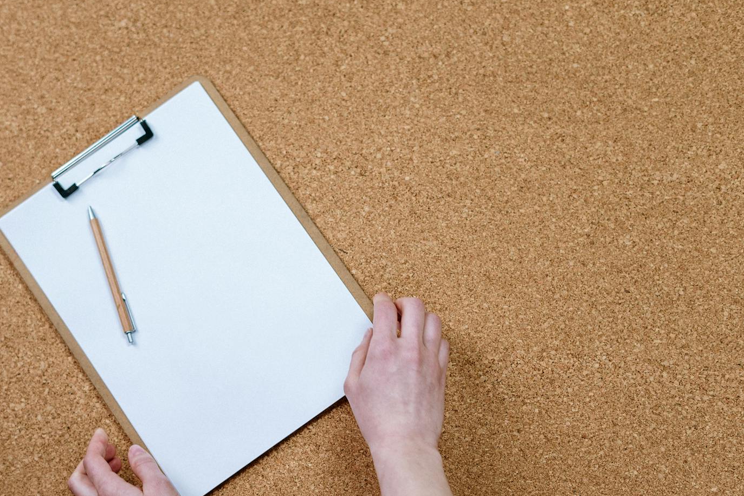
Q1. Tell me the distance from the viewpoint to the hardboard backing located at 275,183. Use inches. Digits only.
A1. 27.1

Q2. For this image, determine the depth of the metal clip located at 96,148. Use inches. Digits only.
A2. 27.1

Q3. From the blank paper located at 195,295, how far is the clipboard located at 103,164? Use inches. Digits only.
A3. 5.5

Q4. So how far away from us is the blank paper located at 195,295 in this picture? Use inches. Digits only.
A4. 27.0

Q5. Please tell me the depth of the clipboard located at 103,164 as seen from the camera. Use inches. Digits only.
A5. 27.1

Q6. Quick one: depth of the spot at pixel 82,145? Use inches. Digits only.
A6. 27.3

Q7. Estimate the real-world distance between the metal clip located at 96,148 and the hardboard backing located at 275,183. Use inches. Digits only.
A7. 6.2

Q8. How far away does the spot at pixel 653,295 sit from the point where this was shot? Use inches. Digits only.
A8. 27.0

